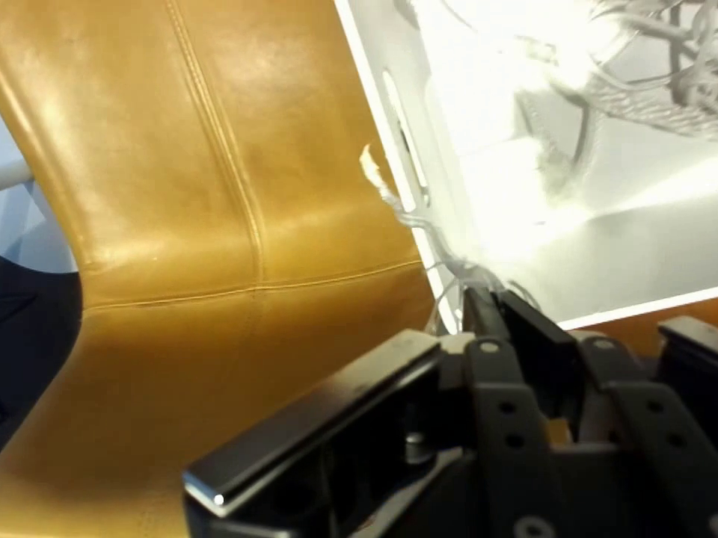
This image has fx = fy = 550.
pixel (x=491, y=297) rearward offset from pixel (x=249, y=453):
63 mm.
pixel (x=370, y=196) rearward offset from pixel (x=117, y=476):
102 mm.
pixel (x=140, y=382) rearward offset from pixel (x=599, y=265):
111 mm.
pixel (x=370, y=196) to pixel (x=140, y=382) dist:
272 mm.
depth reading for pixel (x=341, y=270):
547 mm.
